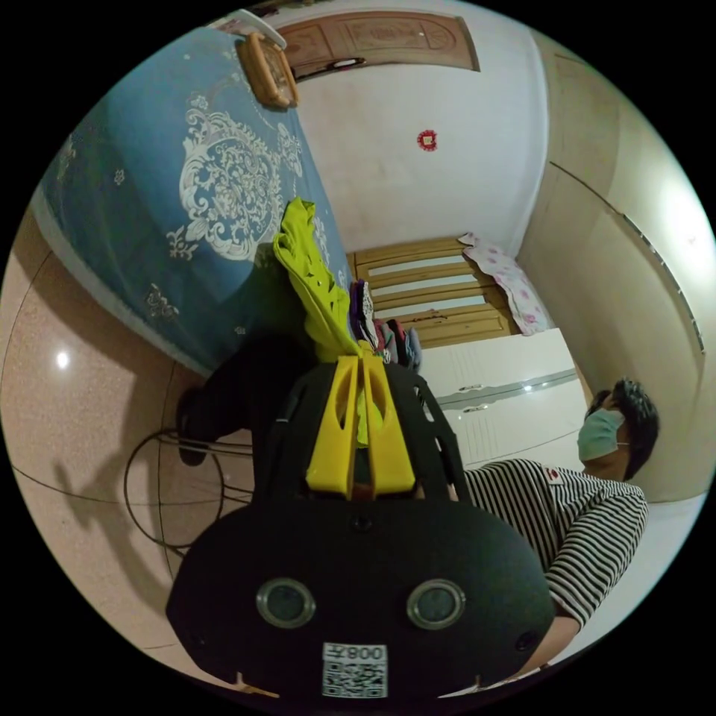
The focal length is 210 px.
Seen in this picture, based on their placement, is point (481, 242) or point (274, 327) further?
point (481, 242)

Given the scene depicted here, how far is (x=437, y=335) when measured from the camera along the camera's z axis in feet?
7.378

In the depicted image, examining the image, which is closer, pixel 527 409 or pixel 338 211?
pixel 527 409

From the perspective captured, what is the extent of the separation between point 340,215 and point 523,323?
276.3 cm

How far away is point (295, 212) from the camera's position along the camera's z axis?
20.31 inches

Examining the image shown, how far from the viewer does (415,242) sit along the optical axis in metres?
2.986

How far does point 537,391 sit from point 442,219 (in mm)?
2708

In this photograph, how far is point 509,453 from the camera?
5.077ft

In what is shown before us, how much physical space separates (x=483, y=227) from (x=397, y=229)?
1.483 metres

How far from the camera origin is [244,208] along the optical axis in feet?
1.049

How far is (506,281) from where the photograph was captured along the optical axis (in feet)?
6.990

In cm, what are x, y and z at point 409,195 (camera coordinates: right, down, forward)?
(66.6, -227.9, 225.8)

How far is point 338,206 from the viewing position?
238.7cm

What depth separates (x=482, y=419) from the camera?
5.684 feet

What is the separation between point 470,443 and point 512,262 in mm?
2615

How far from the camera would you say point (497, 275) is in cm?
222.4

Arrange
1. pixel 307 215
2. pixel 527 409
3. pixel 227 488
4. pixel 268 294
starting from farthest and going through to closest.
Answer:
pixel 527 409 > pixel 227 488 > pixel 307 215 > pixel 268 294

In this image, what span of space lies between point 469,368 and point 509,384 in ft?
1.479

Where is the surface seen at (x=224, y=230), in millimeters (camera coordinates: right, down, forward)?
(-228, -222, 263)

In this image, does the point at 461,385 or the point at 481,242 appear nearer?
the point at 461,385

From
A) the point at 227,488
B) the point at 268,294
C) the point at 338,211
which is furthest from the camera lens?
the point at 338,211

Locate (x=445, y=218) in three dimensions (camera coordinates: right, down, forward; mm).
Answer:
(1293, -2218, 2584)

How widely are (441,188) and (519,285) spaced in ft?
5.429
